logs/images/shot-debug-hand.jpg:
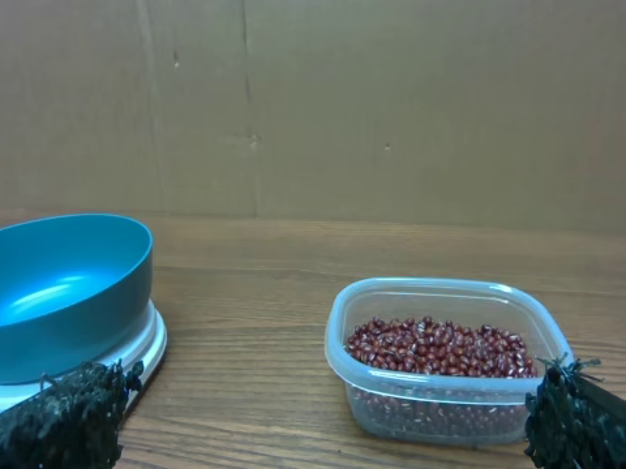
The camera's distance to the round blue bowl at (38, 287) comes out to 391 millimeters.
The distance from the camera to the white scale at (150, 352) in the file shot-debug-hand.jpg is 349 millimeters.
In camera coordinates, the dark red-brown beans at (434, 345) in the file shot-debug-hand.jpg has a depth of 311 millimeters.
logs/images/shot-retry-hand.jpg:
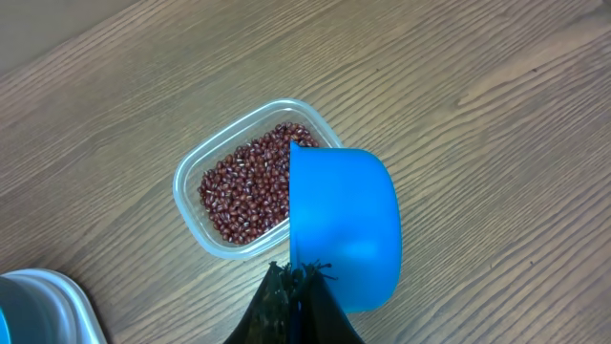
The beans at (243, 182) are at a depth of 314 millimeters.
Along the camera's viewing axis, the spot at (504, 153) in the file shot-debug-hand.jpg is 561 millimeters out.
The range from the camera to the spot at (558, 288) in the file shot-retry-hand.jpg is 322 millimeters.
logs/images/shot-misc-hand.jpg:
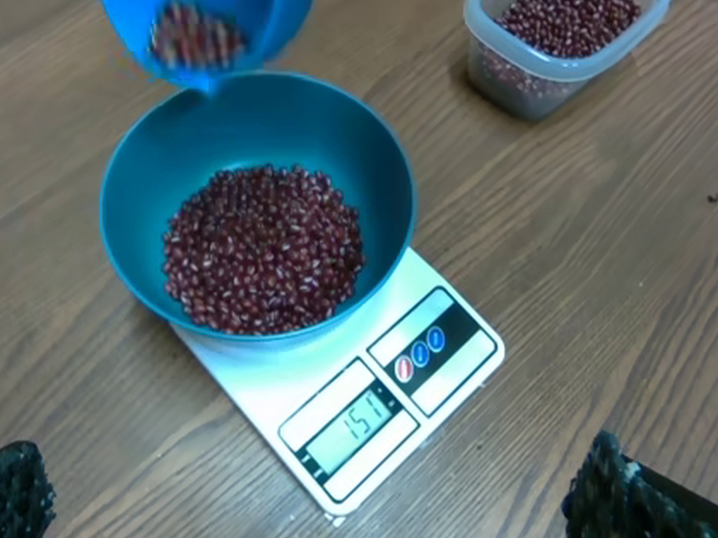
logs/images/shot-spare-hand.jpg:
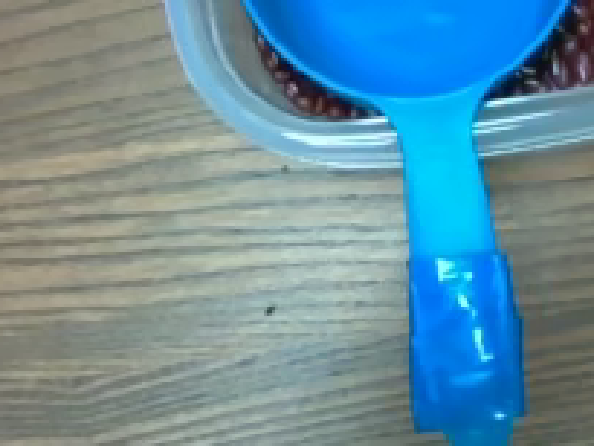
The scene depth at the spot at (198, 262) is 310 millimeters.
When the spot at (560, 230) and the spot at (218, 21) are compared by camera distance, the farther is the spot at (560, 230).
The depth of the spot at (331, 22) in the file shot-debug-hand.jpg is 528 millimeters.
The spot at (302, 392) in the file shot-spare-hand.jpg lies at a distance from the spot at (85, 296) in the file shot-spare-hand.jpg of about 77 millimeters.
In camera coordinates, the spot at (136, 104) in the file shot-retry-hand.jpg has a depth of 393 millimeters.
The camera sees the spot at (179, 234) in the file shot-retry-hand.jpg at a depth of 349 millimeters.
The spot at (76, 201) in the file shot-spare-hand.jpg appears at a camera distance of 316 millimeters.
